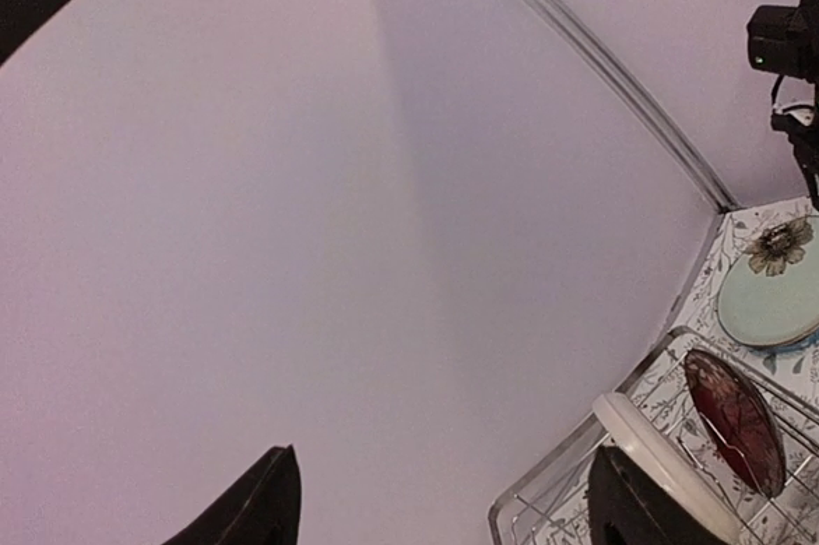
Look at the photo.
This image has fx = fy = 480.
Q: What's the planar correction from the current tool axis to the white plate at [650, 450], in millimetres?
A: right: 144 mm, down: 174 mm
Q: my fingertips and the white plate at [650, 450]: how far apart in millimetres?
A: 261 mm
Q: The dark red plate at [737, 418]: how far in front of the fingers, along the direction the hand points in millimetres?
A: 166 mm
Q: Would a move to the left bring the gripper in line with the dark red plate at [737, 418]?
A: no
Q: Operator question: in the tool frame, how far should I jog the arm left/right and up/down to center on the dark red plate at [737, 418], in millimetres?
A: right: 246 mm, down: 195 mm
